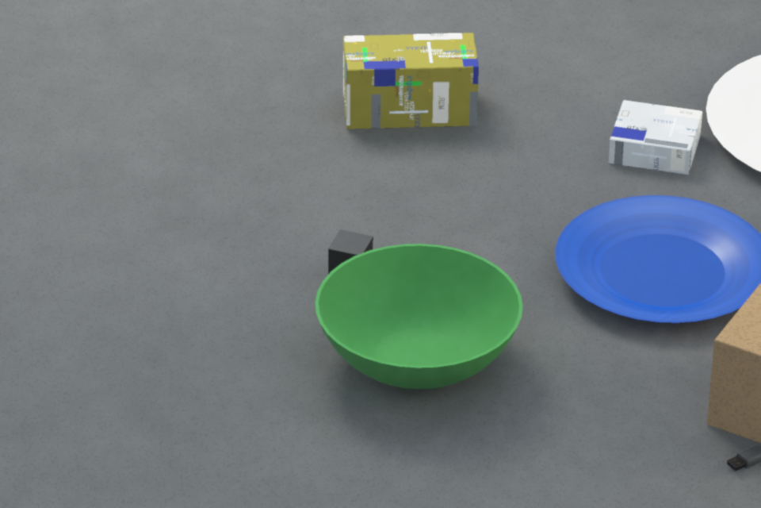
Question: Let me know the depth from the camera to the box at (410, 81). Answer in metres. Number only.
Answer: 3.11

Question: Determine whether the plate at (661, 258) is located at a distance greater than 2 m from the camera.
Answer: Yes

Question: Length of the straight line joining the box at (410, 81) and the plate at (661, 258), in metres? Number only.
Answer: 0.33

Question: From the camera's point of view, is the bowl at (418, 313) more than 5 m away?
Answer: No

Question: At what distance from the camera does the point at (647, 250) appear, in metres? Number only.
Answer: 2.97

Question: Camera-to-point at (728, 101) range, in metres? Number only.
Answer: 3.16

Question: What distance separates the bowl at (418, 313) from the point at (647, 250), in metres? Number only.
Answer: 0.24

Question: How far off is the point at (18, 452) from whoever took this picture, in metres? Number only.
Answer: 2.73

